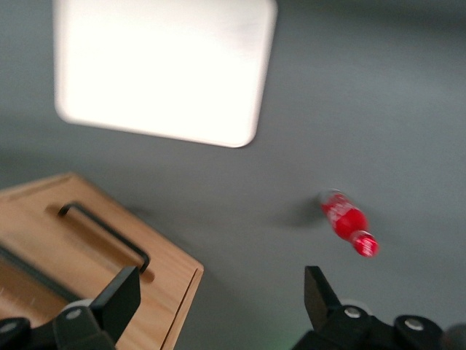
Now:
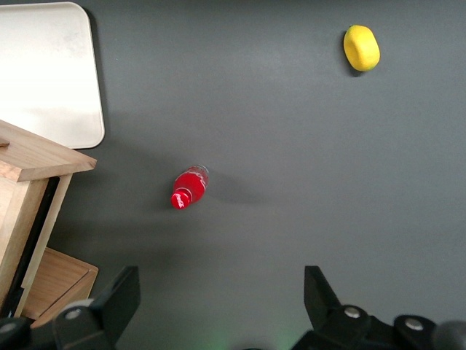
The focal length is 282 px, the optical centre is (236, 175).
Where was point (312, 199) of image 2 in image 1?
[445, 252]
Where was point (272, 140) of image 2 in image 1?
[425, 184]
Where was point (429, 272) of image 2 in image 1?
out of view
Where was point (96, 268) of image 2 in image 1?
[202, 266]
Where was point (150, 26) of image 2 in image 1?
[334, 34]
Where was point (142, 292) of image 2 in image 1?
[239, 298]
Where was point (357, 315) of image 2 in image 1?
on the gripper
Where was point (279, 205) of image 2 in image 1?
[407, 250]
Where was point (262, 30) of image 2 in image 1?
[457, 64]
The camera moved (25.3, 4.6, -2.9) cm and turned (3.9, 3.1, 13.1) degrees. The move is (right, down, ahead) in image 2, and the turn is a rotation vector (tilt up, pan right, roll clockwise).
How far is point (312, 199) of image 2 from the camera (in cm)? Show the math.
Same point in image 1: (445, 252)
Lens distortion: small
Corrected for the turn = (445, 252) rotated by (-3.9, -3.1, -13.1) degrees = (439, 222)
Shift in x = 439 − 312 = 127 px
Pixels from centre = 439 − 236 = 203 px
Depth = (focal length × move right − pixels from centre × move ahead) ÷ shift = (282 × 25.3 − 203 × (-2.9)) ÷ 127 = (7134.6 − (-588.7)) ÷ 127 = 7723.3 ÷ 127 = 60.8 cm
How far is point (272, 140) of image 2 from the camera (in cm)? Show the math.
Same point in image 1: (425, 184)
Lens distortion: small
Corrected for the turn = (425, 184) rotated by (-3.9, -3.1, -13.1) degrees = (403, 162)
Shift in x = 403 − 272 = 131 px
Pixels from centre = 403 − 236 = 167 px
Depth = (focal length × move right − pixels from centre × move ahead) ÷ shift = (282 × 25.3 − 167 × (-2.9)) ÷ 131 = (7134.6 − (-484.3)) ÷ 131 = 7618.9 ÷ 131 = 58.2 cm
